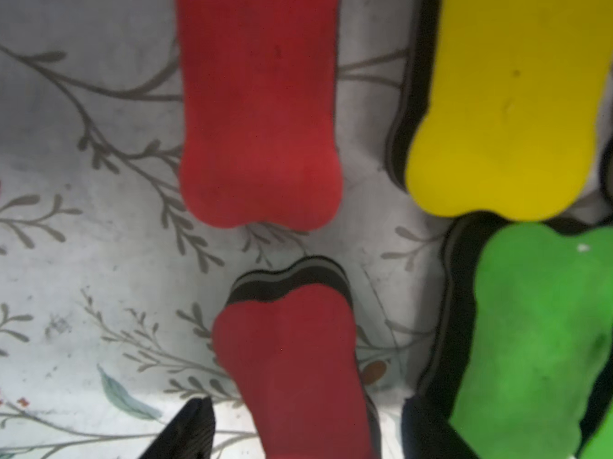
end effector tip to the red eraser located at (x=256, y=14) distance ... 3.8 inches
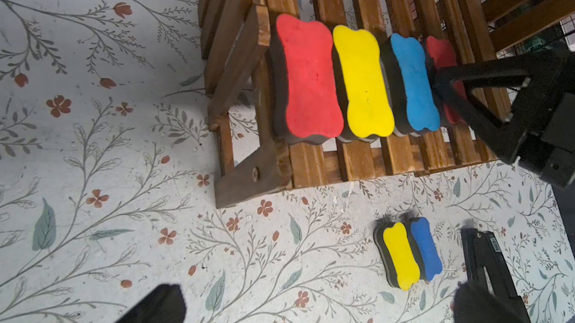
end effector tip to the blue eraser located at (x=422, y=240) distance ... 12.3 inches
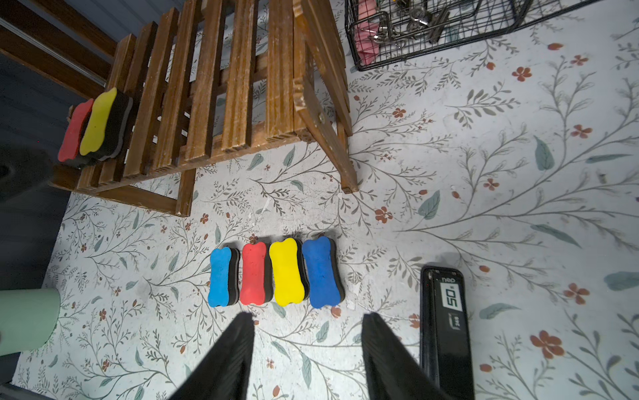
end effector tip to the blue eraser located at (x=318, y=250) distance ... 6.5 inches
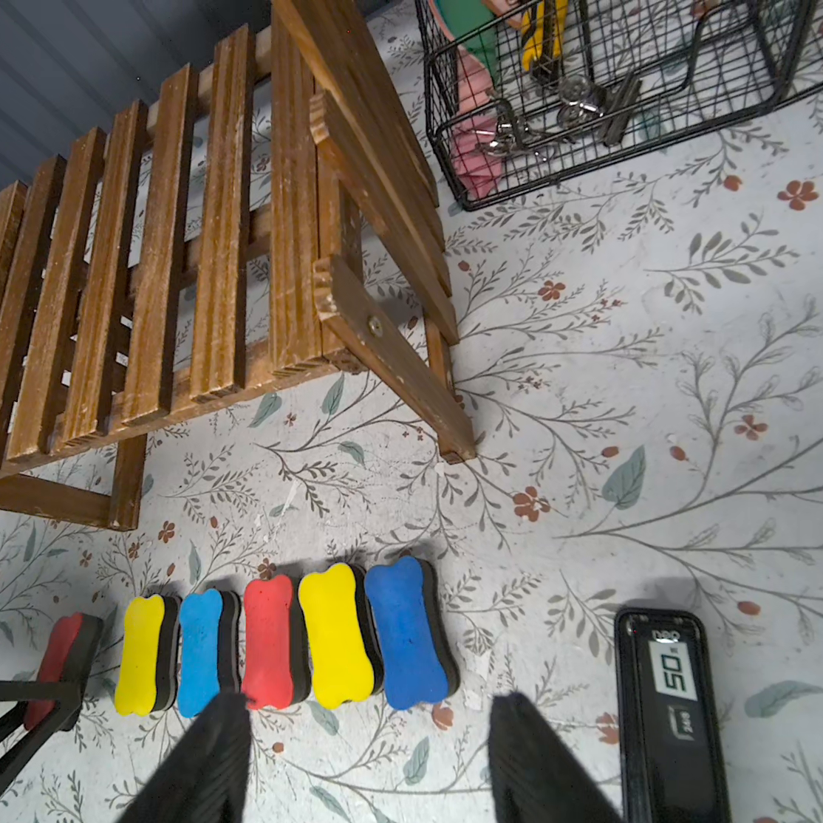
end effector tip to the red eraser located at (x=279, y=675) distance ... 8.8 inches
